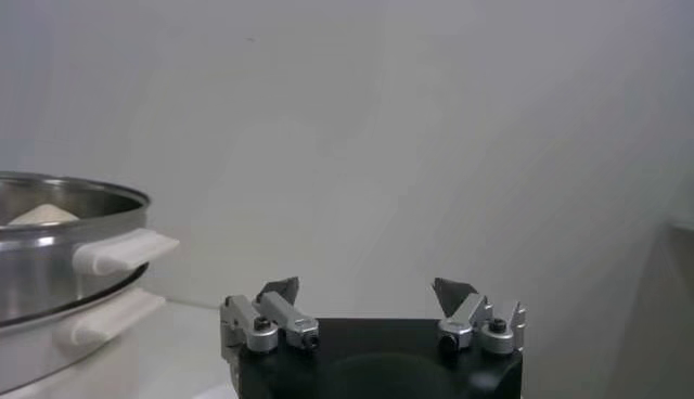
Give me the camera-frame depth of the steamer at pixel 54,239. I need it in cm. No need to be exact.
The depth is 27 cm.
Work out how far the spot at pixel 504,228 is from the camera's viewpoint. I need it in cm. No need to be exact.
Close to 57 cm.
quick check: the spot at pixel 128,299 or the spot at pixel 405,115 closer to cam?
Closer: the spot at pixel 128,299
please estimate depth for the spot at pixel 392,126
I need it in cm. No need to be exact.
57 cm.
